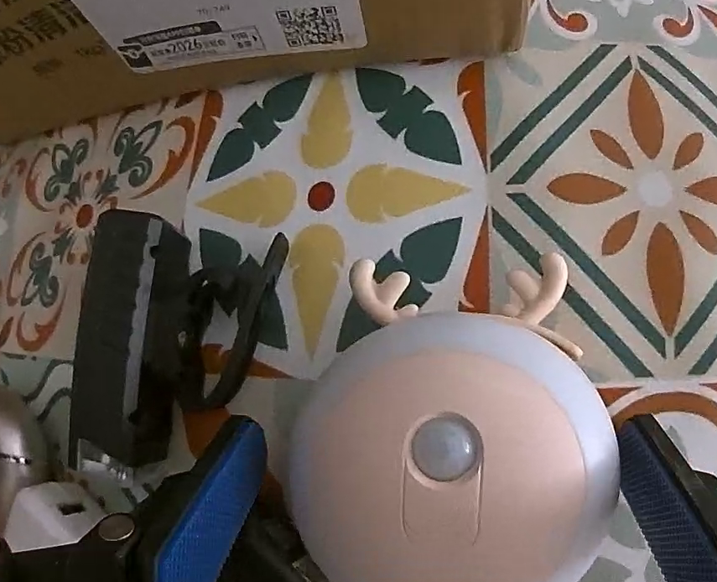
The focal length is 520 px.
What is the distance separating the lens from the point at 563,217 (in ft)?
0.405

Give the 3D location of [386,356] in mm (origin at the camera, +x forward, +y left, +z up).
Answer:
(100, -5, -13)

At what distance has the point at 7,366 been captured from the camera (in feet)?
0.547

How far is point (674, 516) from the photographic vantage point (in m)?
0.072

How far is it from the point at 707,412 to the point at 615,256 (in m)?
0.047

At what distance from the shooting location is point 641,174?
120mm

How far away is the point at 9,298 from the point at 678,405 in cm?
22.9

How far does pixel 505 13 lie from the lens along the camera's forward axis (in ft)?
0.371

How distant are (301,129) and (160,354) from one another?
7.5 cm

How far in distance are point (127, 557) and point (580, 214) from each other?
0.125m

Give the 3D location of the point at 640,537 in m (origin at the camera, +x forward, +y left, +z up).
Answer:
(0.103, -0.067, -0.062)

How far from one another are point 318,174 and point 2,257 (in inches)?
5.70

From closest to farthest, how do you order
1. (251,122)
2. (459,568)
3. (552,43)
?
1. (459,568)
2. (552,43)
3. (251,122)

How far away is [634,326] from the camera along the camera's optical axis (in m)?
0.114

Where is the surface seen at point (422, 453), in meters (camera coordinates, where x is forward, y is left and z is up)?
(0.090, -0.011, -0.029)

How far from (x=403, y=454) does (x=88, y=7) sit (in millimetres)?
132

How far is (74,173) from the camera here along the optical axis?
6.84 inches

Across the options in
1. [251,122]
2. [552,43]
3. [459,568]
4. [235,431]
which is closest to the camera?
[459,568]

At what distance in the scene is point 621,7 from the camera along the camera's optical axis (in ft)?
0.427

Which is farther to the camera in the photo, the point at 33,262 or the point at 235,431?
the point at 33,262

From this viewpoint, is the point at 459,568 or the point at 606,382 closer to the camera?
the point at 459,568

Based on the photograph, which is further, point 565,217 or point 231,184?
point 231,184

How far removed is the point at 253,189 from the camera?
0.489 ft
